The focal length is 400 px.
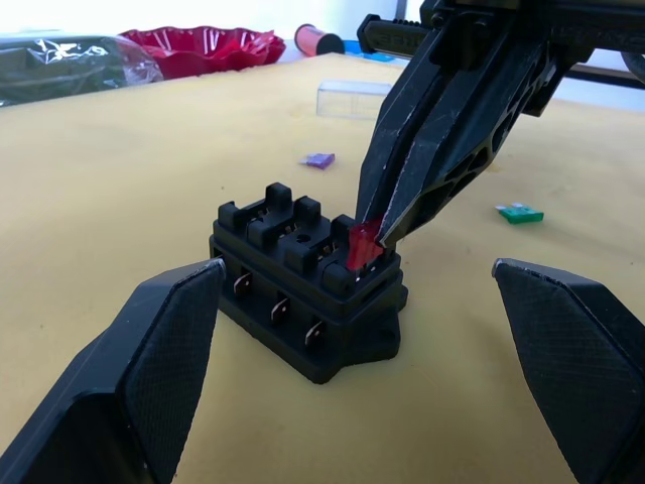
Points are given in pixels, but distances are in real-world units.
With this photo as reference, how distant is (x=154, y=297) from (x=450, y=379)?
9.2 cm

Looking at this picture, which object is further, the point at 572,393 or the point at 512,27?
the point at 512,27

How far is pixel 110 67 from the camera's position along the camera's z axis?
430mm

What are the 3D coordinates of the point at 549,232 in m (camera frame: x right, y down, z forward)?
(0.116, -0.001, 0.200)

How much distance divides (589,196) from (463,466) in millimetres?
203

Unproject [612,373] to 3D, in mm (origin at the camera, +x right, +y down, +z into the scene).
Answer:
(46, 22, 62)

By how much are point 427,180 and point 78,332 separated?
0.126 m

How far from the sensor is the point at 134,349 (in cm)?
6.1

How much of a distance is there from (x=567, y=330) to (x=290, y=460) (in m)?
0.071

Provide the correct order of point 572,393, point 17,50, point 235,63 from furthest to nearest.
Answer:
1. point 235,63
2. point 17,50
3. point 572,393

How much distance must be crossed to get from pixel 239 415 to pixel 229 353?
2.5 centimetres

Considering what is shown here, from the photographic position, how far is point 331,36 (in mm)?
688

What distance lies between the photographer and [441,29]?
4.51 inches

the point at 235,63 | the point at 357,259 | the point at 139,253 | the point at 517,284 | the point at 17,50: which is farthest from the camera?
the point at 235,63

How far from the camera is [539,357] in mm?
83

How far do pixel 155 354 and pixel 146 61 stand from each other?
484mm

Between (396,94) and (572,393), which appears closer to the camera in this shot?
(572,393)

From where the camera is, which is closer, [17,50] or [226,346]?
[226,346]

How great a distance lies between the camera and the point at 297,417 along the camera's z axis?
11.0 centimetres

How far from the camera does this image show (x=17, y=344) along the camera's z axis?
131 mm

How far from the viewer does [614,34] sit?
0.345ft

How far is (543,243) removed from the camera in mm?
191

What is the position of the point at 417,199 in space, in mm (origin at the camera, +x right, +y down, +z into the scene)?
(25, -10, 104)
